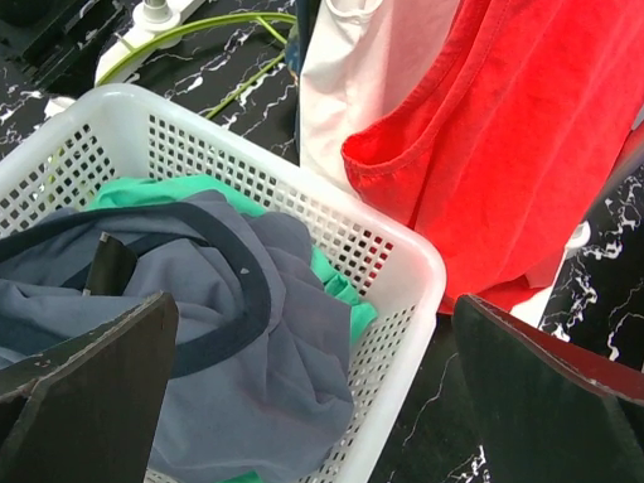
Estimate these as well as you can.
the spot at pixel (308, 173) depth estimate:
0.42 m.
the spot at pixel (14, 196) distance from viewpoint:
0.39 m.
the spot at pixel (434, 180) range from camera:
0.35 m.
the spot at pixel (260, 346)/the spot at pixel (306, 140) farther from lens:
The spot at pixel (306, 140).
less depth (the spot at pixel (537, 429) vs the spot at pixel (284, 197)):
The spot at pixel (537, 429).
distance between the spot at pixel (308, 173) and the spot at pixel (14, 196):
0.24 m.
